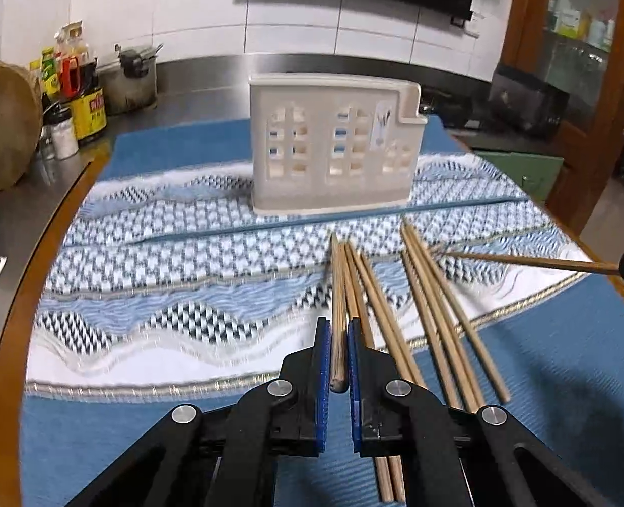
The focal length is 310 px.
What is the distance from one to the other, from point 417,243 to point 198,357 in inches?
9.47

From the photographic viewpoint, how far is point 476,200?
391mm

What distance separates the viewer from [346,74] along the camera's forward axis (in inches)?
39.95

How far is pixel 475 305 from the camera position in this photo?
0.850 feet

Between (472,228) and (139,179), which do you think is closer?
(472,228)

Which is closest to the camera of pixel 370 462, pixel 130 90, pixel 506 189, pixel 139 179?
pixel 370 462

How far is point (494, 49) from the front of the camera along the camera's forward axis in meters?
1.049

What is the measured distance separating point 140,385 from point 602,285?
20.82 inches

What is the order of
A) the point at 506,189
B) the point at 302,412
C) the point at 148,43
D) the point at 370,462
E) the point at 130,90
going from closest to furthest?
1. the point at 302,412
2. the point at 370,462
3. the point at 506,189
4. the point at 130,90
5. the point at 148,43

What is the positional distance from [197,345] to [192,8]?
1.055m

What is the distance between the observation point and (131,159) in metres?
0.440

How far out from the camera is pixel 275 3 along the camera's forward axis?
0.793 meters

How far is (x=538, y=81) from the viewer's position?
76.0 centimetres

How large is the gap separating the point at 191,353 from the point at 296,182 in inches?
7.73

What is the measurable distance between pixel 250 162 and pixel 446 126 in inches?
24.70

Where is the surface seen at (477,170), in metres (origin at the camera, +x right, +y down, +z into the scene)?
(0.292, -0.149, 0.483)

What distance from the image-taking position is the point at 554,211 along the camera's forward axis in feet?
3.385

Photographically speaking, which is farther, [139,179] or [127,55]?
[127,55]

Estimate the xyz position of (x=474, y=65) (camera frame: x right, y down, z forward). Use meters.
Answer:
(0.729, -0.874, 1.099)

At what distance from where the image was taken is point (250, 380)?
7.96 inches

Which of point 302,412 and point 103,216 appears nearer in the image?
point 302,412

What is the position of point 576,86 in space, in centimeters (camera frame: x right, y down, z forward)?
(109.1, -71.1, 80.0)

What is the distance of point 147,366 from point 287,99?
0.252m
